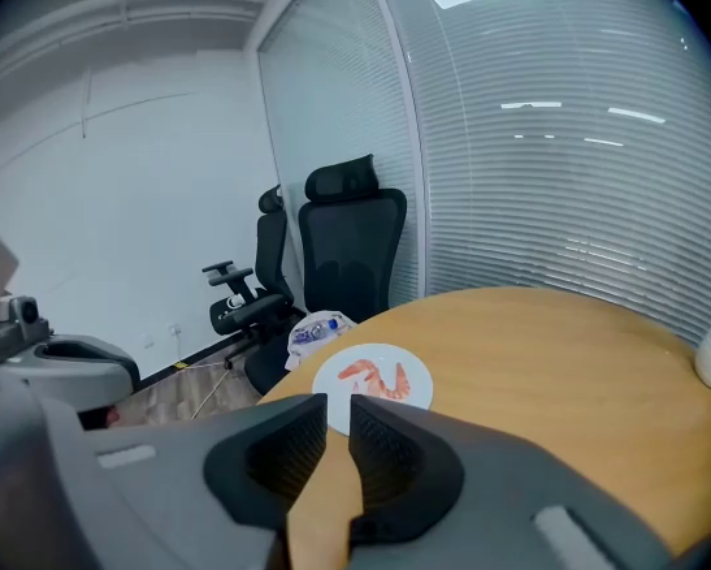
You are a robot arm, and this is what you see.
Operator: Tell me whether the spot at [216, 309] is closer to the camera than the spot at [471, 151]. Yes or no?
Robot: No
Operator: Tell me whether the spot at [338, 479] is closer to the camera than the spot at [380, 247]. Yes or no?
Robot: Yes
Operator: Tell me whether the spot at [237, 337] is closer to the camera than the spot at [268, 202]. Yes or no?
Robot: No
